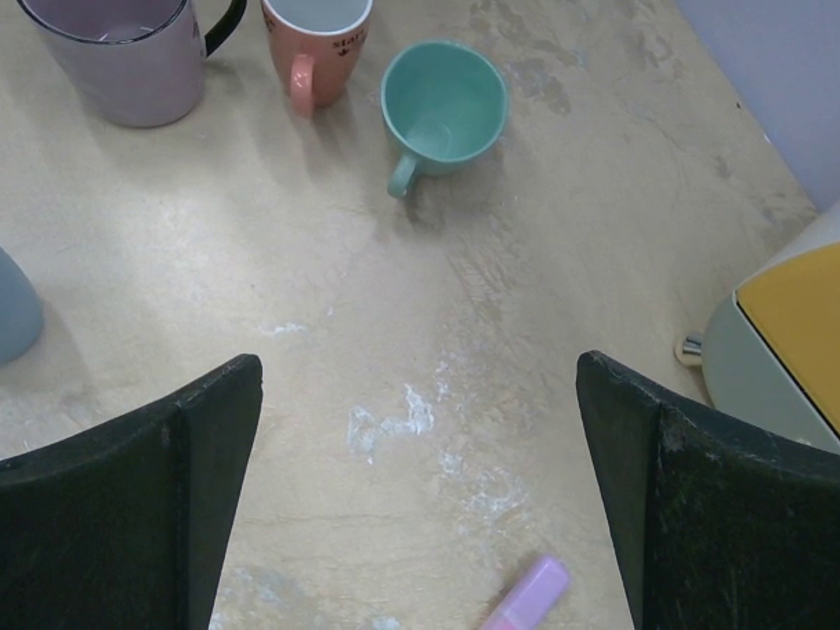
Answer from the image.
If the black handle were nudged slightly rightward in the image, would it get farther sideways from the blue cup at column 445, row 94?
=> no
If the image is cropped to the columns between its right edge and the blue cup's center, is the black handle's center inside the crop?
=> no
